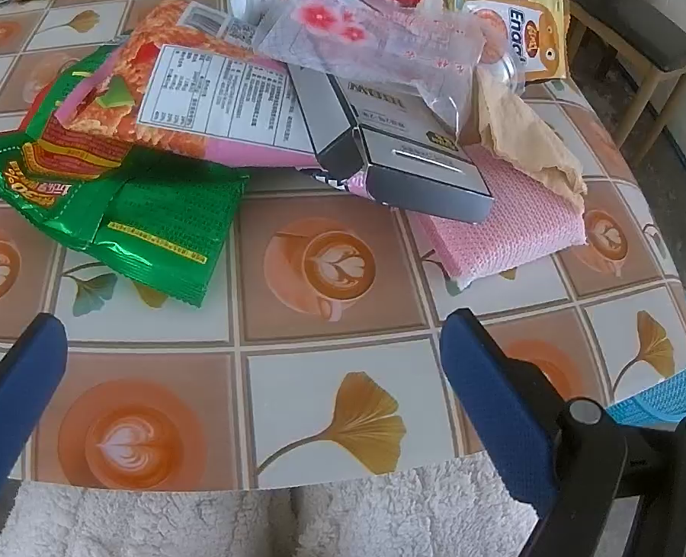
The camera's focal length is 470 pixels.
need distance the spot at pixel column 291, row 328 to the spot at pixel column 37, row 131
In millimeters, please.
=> 206 millimeters
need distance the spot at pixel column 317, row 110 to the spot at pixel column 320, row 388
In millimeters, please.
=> 136 millimeters
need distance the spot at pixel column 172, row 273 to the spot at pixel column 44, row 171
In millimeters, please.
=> 112 millimeters
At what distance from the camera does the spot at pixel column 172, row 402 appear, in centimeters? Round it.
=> 20 centimeters
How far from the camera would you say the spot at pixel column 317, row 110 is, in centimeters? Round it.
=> 22 centimeters
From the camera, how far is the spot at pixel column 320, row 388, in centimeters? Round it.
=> 22 centimeters
